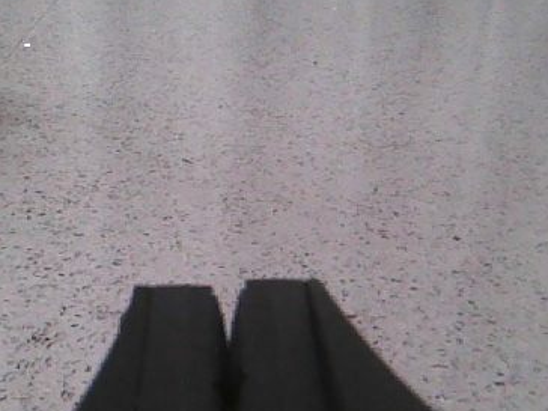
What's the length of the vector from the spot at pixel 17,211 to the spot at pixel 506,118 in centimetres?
27.5

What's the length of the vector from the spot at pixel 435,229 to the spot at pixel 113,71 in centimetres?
23.2

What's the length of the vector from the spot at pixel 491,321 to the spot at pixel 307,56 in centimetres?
27.7

